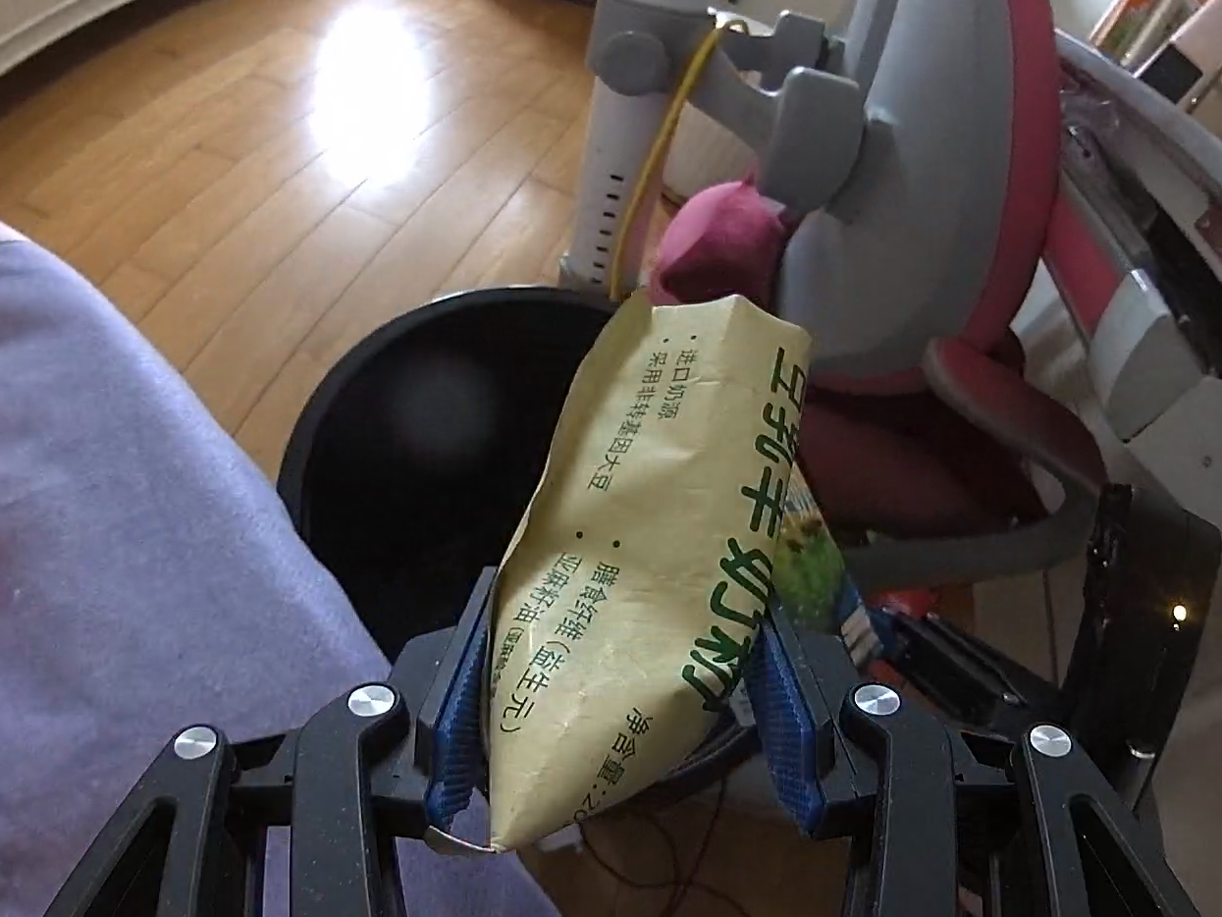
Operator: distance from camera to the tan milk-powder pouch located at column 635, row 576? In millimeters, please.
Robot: 109
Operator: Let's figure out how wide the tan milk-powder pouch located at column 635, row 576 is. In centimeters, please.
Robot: 5.0
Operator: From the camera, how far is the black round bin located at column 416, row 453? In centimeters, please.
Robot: 35.0
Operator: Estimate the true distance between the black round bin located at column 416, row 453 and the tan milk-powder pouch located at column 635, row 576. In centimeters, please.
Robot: 27.2
